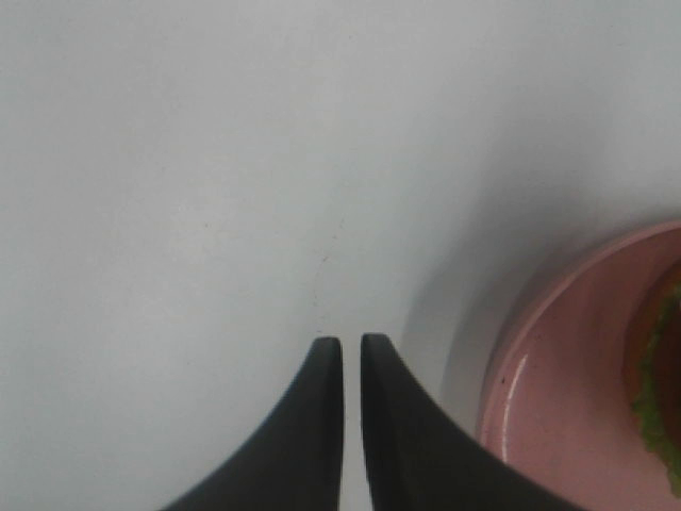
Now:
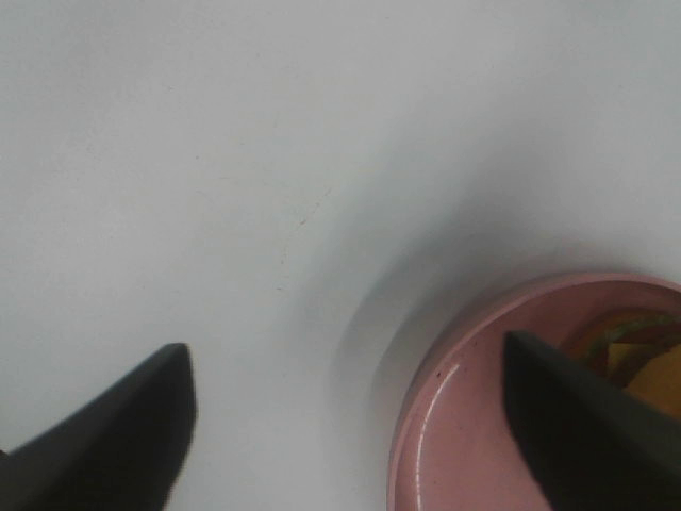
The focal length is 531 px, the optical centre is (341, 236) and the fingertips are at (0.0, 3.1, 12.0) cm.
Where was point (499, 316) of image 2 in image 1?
[550, 304]
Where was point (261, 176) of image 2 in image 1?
[273, 224]
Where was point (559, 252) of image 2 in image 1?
[603, 216]
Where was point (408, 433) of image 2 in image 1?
[488, 448]
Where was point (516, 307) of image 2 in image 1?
[566, 288]
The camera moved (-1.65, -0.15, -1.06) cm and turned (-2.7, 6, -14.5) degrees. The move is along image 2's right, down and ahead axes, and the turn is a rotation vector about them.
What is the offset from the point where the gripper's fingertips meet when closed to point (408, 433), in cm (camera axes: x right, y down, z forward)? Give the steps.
In image 1: (488, 448)
Lens distortion: small
Corrected for the turn = (488, 448) rotated by (2.7, -6, 14.5) degrees = (376, 438)
Disparity in x = 376 - 408 = -32 px
Pixels from centre = 376 - 341 = 35 px
Depth = (focal length * move right - pixels from centre * move ahead) / disparity = (531 * (-1.65) - 35 * (-1.06)) / (-32) = (-876.15 - (-37.1)) / (-32) = -839.05 / (-32) = 26.2 cm
Right of the camera = (x - centre x) * depth / focal length = (408 - 341) * 26.2 / 531 = 3.3 cm
Down from the camera = (y - centre y) * depth / focal length = (433 - 236) * 26.2 / 531 = 9.7 cm
From the fingertips = (right, down, depth) - fingertips = (3.3, 9.7, 26.2) - (0.0, 3.1, 12.0) = (3.3, 6.6, 14.2) cm
Between the fingers? no
